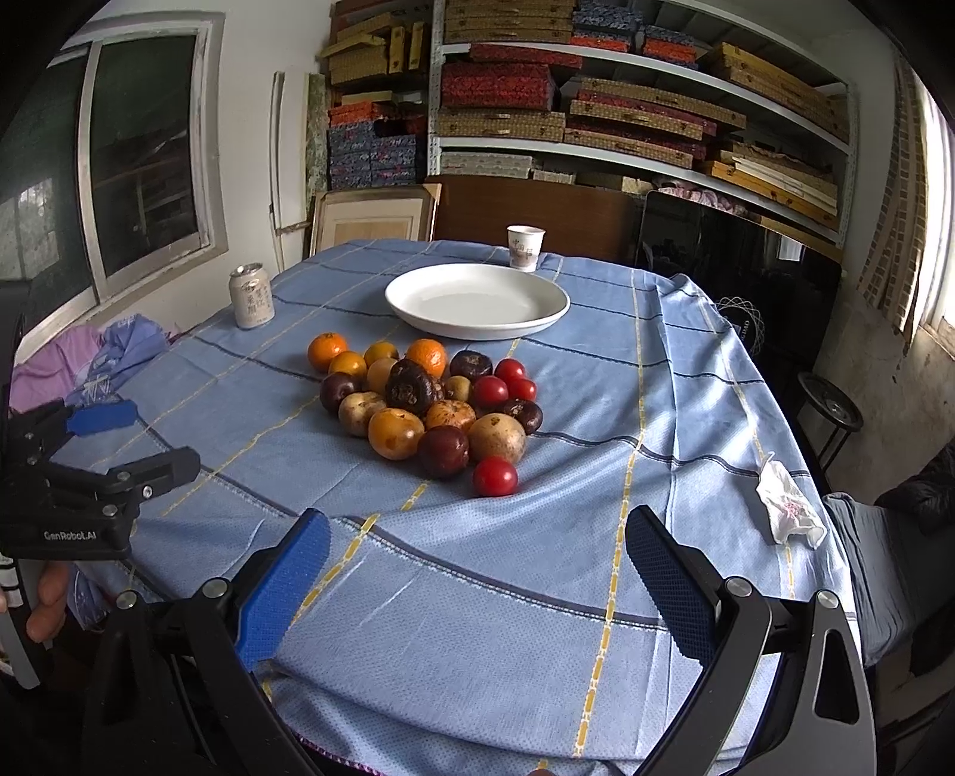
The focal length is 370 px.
**Question:** Which is closer to the camera if you compare the paper cup and the white bowl?
**Answer:** The white bowl.

**Question:** Can I get the width of the red tomato located at <495, 478> in cm? No need to be exact.
**Answer:** About 3 centimeters.

**Question:** Report the depth value at the red tomato located at <495, 478>. Report lengths in cm. No need to be exact.
**Answer:** About 25 centimeters.

